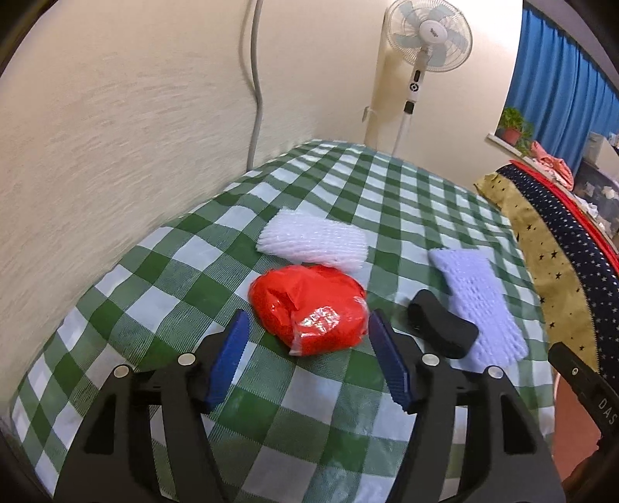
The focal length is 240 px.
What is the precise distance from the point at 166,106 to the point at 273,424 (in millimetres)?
253

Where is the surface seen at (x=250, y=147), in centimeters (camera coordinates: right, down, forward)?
(-8.6, -15.2, 31.6)

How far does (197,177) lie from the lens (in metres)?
0.241

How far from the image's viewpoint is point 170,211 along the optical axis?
219 mm

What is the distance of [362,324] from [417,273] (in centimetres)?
10.1

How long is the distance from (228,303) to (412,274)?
0.167 metres

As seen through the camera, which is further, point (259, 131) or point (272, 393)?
point (259, 131)

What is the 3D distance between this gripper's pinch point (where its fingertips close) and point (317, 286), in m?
0.030

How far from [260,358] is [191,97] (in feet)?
0.773

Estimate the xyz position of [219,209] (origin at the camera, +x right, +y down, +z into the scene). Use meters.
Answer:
(-0.088, -0.042, 0.221)

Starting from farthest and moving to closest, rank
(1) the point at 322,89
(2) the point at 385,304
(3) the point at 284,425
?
(1) the point at 322,89, (2) the point at 385,304, (3) the point at 284,425

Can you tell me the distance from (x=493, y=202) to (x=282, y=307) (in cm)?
104.2

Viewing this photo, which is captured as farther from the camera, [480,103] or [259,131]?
[480,103]

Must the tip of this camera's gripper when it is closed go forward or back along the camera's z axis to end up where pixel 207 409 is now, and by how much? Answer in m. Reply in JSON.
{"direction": "back", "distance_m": 0.072}

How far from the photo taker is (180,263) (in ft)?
0.533

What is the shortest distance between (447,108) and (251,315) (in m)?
1.511

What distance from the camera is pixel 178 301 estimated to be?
0.144 meters

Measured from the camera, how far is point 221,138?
250 mm

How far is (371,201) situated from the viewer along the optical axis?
0.322 metres

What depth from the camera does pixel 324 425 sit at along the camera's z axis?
0.110 metres

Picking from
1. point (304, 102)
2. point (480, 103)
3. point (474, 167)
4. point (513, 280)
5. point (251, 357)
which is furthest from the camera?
point (474, 167)

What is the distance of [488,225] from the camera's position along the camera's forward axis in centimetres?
34.4

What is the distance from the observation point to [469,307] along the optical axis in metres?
0.178

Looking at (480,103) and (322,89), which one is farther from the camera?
(480,103)

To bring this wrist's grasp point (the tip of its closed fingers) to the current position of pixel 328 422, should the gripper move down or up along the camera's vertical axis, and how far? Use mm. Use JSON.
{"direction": "down", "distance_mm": 63}

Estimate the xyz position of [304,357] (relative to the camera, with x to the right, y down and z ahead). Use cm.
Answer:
(-0.3, 6.7, 14.2)

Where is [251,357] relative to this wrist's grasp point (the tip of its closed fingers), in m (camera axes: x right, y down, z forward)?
(-0.036, 0.029, 0.003)
